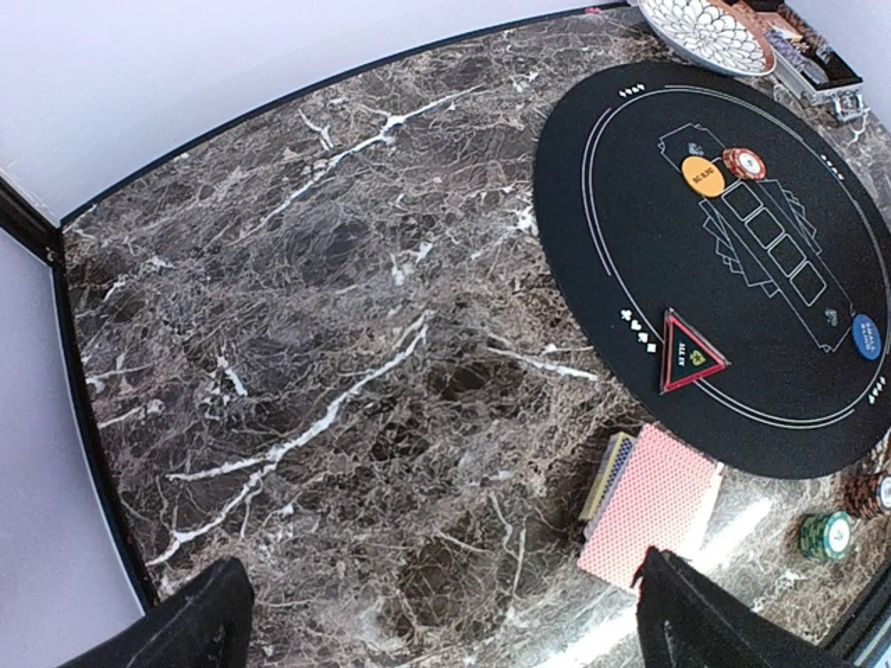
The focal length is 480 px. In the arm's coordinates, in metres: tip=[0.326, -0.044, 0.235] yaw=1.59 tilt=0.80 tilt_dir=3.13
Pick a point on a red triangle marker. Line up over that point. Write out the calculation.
Red triangle marker: at (691, 358)
Going straight down, the gripper lands at: (432, 539)
Gap right in the image ≈ 0.204 m
Gap up in the image ≈ 0.121 m
Image right, in the arm's axes = (cos(yaw), sin(yaw)) = (cos(1.59), sin(1.59)) = (-0.019, 1.000)
Image up, in the arm's axes = (-sin(yaw), cos(yaw)) = (-1.000, -0.019)
Move = gap right * image right + gap up * image up = 0.204 * (-0.019, 1.000) + 0.121 * (-1.000, -0.019) = (-0.125, 0.202) m
Goal = tip + move = (0.326, -0.044) + (-0.125, 0.202) = (0.201, 0.158) m
Distance to move = sqrt((-0.125)^2 + 0.202^2) = 0.238 m
Lined up before the move (within 0.02 m)? 0.238 >= 0.02, so no
